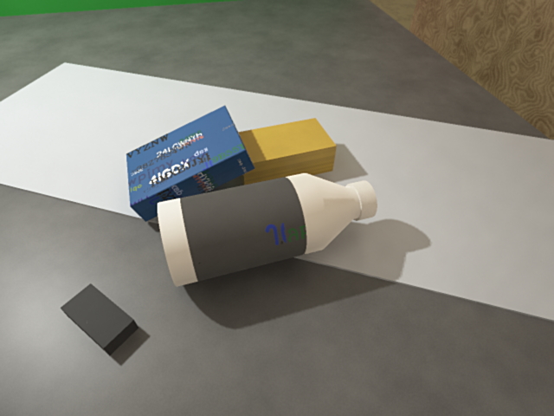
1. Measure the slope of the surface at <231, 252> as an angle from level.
70°.
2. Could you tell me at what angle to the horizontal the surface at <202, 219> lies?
20°.
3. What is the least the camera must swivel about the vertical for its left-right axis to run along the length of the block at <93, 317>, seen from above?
36°.
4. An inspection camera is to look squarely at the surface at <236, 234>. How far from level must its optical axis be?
42°.
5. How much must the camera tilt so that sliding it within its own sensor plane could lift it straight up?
46°.
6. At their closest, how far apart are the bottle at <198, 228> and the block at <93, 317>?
0.033 m.
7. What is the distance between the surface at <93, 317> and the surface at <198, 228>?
0.093 m.
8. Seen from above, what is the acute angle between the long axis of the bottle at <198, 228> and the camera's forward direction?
72°.
